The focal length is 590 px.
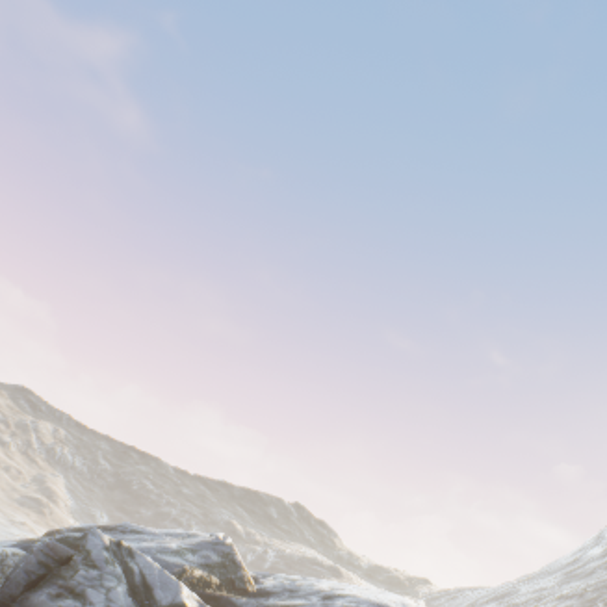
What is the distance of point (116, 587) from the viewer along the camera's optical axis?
21123 mm

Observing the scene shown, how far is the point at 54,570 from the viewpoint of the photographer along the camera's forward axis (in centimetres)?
2231

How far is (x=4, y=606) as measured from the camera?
71.3 feet

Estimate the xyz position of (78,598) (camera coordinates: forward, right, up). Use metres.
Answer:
(20.25, -7.54, -10.26)

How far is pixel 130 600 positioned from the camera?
2121cm

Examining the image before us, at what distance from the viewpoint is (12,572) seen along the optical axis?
23774 mm

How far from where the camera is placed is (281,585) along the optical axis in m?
31.3

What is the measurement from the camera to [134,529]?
31.0 metres

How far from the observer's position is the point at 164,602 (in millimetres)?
21408

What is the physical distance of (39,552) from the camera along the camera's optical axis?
22.6m
